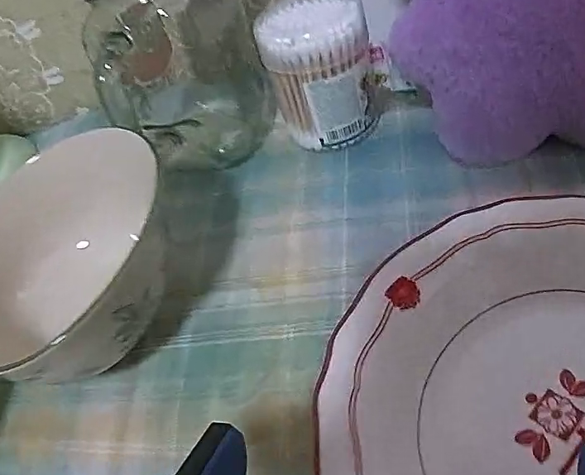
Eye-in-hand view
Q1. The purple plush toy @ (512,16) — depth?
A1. Roughly 19.6 cm from the viewpoint.

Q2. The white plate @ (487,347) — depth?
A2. Roughly 18.2 cm from the viewpoint.

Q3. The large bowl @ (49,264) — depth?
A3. Roughly 24.1 cm from the viewpoint.

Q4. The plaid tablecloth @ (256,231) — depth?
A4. Roughly 25.7 cm from the viewpoint.

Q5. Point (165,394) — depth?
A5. Roughly 21.2 cm from the viewpoint.

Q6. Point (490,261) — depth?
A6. Roughly 18.3 cm from the viewpoint.

